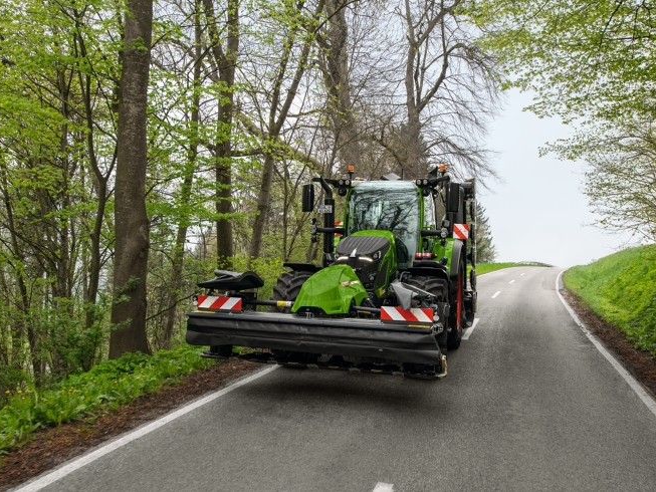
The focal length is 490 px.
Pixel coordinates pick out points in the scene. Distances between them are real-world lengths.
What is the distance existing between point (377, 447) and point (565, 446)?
5.63ft

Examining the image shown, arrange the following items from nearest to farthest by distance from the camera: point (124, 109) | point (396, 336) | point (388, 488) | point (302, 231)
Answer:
point (388, 488)
point (396, 336)
point (124, 109)
point (302, 231)

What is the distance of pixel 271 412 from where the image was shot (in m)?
4.93

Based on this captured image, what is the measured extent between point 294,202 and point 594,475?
14.9 metres

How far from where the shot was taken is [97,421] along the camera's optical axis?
15.2 feet

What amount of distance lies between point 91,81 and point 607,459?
32.2ft

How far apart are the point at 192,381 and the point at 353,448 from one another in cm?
272

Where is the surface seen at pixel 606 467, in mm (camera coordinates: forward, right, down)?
(3918, 2263, 1800)

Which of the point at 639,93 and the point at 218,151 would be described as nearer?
the point at 639,93

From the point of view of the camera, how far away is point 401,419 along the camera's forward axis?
487 centimetres

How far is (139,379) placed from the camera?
18.7 feet

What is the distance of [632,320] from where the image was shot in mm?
11258

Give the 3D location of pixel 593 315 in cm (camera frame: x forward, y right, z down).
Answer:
(1355, 745, 196)

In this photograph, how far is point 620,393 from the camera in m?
6.09

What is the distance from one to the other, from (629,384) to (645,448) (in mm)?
2534

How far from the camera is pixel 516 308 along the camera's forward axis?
46.6ft

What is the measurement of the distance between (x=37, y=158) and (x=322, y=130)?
25.1 ft

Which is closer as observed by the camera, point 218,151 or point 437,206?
point 437,206

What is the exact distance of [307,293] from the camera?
5528 millimetres

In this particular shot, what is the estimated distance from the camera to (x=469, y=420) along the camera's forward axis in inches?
194

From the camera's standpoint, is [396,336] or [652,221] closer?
[396,336]

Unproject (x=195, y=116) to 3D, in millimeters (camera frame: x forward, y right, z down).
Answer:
(12225, -3275, -3196)

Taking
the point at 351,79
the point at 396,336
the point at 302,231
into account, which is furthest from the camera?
the point at 302,231
